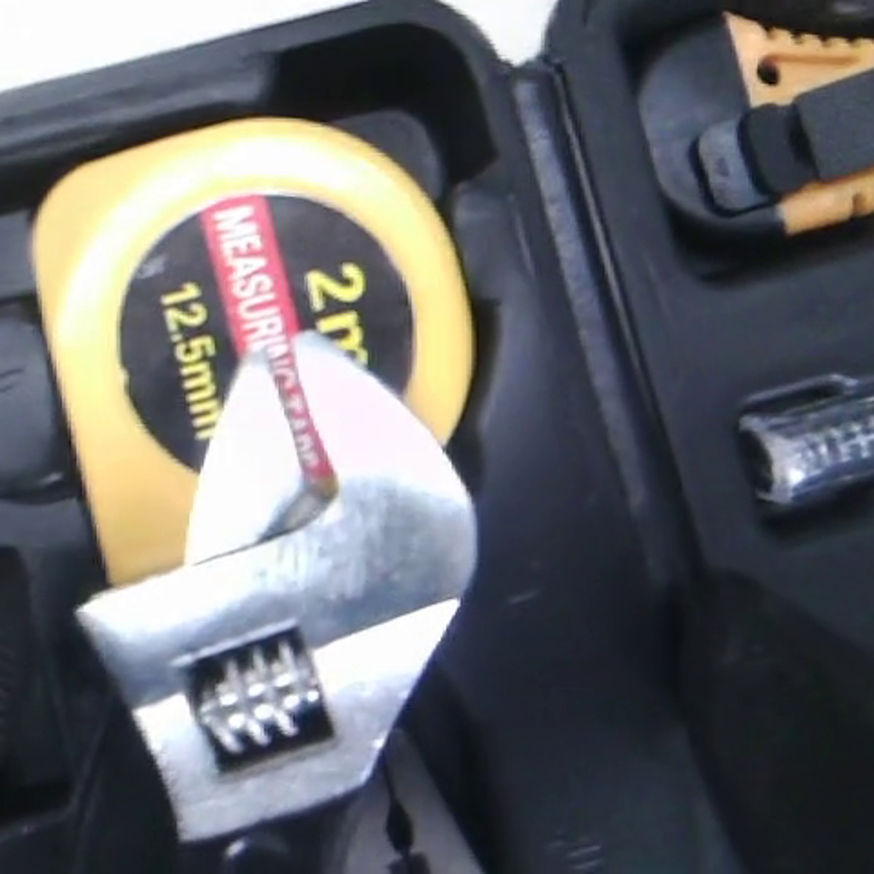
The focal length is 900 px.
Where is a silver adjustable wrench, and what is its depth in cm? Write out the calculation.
Location: (263, 663)
Edge pixels: (167, 788), (412, 415)
Apparent size = √((412 − 167)² + (788 − 415)²) = 446 px
Real size ≈ 6.1 cm
Distance from the camera = focal length × real size / apparent size = 900 × 6.1 / 446 = 12.3 cm
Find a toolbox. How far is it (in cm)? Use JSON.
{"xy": [669, 683], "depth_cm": 12.8}
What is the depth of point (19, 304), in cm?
13.2
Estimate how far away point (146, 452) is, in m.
0.128
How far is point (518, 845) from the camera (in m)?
0.126
